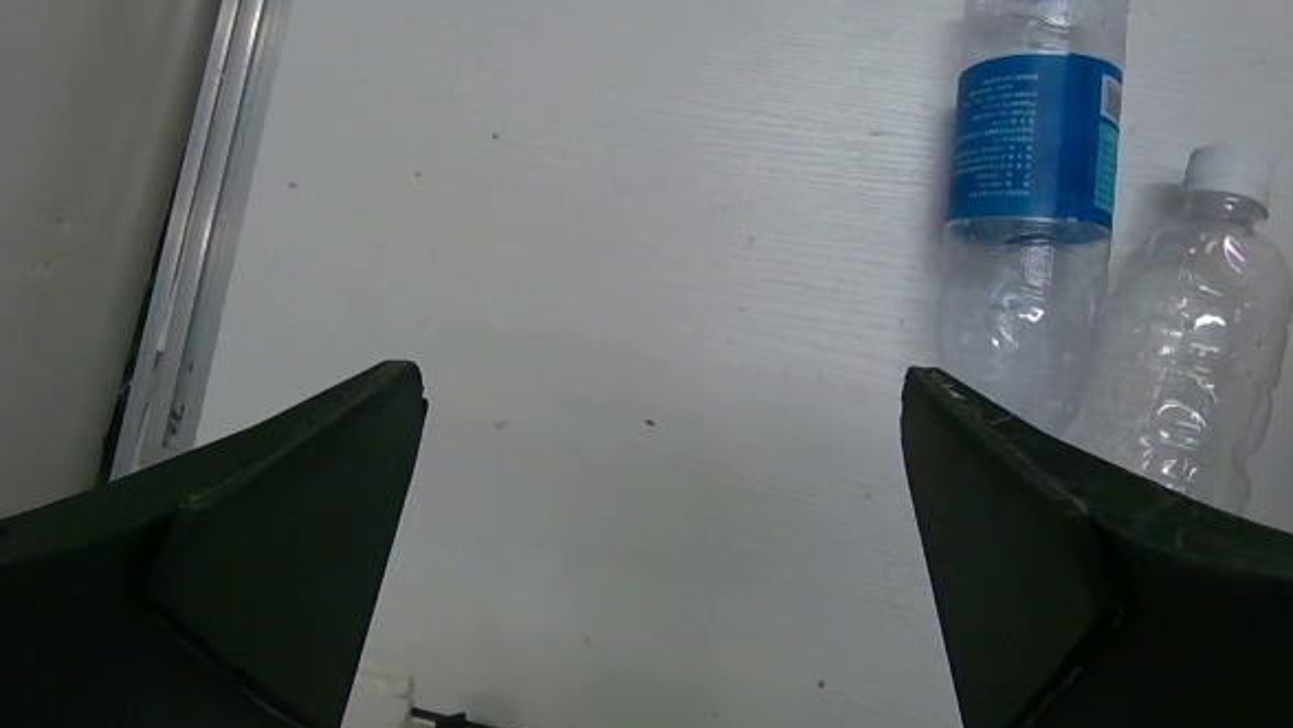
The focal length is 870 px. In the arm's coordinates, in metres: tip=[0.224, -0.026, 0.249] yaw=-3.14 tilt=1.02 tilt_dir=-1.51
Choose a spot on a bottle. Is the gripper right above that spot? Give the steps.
Bottle: at (1023, 278)
Going straight down, the gripper lands at: (735, 398)
Gap right in the picture ~ 0.115 m
Gap up in the picture ~ 0.046 m
Picture right, in the arm's axes = (cos(yaw), sin(yaw)) = (cos(-3.14), sin(-3.14)) = (-1.000, -0.002)
Picture up, in the arm's axes = (-sin(yaw), cos(yaw)) = (0.002, -1.000)
Move = gap right * picture right + gap up * picture up = 0.115 * (-1.000, -0.002) + 0.046 * (0.002, -1.000) = (-0.115, -0.046) m
Target = tip + move = (0.224, -0.026) + (-0.115, -0.046) = (0.109, -0.072) m
Length of the move = sqrt((-0.115)**2 + (-0.046)**2) = 0.124 m
Lined up (within 0.02 m)? 0.124 >= 0.02, so no
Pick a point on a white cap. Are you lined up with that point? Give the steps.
White cap: at (1223, 168)
Going straight down, the gripper lands at: (735, 398)
Gap right in the picture ~ 0.192 m
Gap up in the picture ~ 0.087 m
Picture right, in the arm's axes = (cos(yaw), sin(yaw)) = (cos(-3.14), sin(-3.14)) = (-1.000, -0.002)
Picture up, in the arm's axes = (-sin(yaw), cos(yaw)) = (0.002, -1.000)
Move = gap right * picture right + gap up * picture up = 0.192 * (-1.000, -0.002) + 0.087 * (0.002, -1.000) = (-0.192, -0.087) m
Target = tip + move = (0.224, -0.026) + (-0.192, -0.087) = (0.032, -0.113) m
Length of the move = sqrt((-0.192)**2 + (-0.087)**2) = 0.211 m
Lined up (within 0.02 m)? 0.211 >= 0.02, so no
